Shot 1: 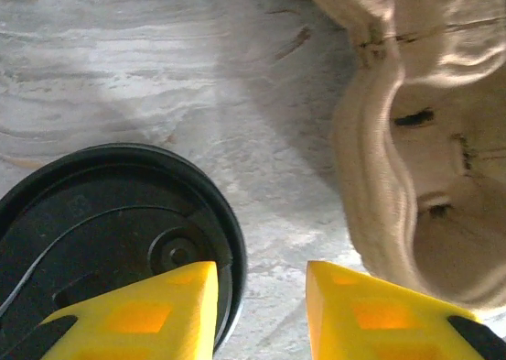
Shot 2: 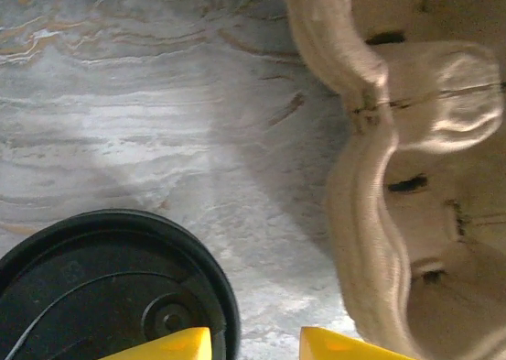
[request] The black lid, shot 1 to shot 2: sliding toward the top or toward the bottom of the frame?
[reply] Toward the bottom.
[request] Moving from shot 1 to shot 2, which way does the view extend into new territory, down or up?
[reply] Up.
